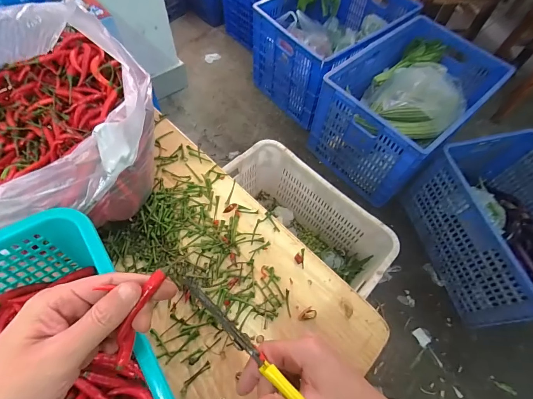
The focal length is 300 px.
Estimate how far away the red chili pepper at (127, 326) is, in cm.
23.5
